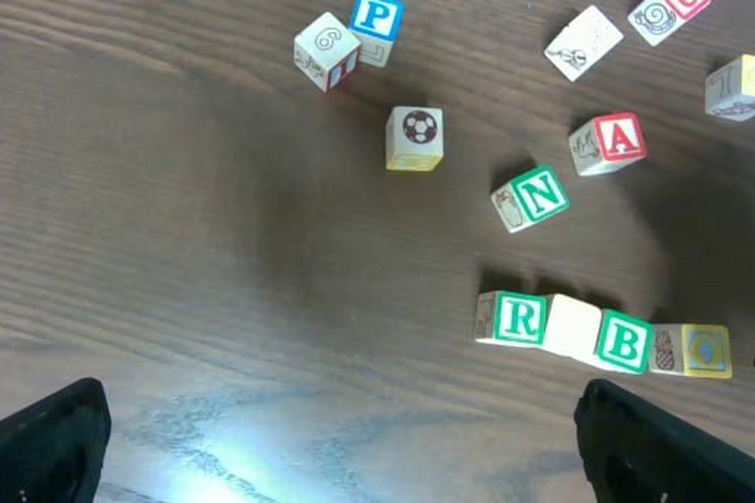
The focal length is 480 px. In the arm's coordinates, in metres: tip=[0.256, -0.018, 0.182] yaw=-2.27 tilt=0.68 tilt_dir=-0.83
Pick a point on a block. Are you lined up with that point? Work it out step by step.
Block: pixel (327, 44)
Spot straight below the gripper: (302, 365)
Error right in the image ≈ 0.009 m
Error up in the image ≈ 0.190 m
Image right, in the arm's axes = (cos(yaw), sin(yaw)) = (cos(-2.27), sin(-2.27)) = (-0.644, -0.765)
Image up, in the arm's axes = (-sin(yaw), cos(yaw)) = (0.765, -0.644)
Move = error right × image right + error up × image up = 0.009 × (-0.644, -0.765) + 0.190 × (0.765, -0.644) = (0.140, -0.129) m
Goal = tip + move = (0.256, -0.018) + (0.140, -0.129) = (0.396, -0.147) m
Length of the move = √(0.140² + (-0.129)²) = 0.190 m
Lined up (within 0.02 m)? 0.190 ≥ 0.02, so no
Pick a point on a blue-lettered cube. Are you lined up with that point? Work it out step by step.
Blue-lettered cube: pixel (379, 10)
Spot straight below the gripper: (302, 365)
Error right in the image ≈ 0.041 m
Error up in the image ≈ 0.216 m
Image right, in the arm's axes = (cos(yaw), sin(yaw)) = (cos(-2.27), sin(-2.27)) = (-0.644, -0.765)
Image up, in the arm's axes = (-sin(yaw), cos(yaw)) = (0.765, -0.644)
Move = error right × image right + error up × image up = 0.041 × (-0.644, -0.765) + 0.216 × (0.765, -0.644) = (0.139, -0.170) m
Goal = tip + move = (0.256, -0.018) + (0.139, -0.170) = (0.395, -0.188) m
Length of the move = √(0.139² + (-0.170)²) = 0.220 m
Lined up (within 0.02 m)? 0.220 ≥ 0.02, so no
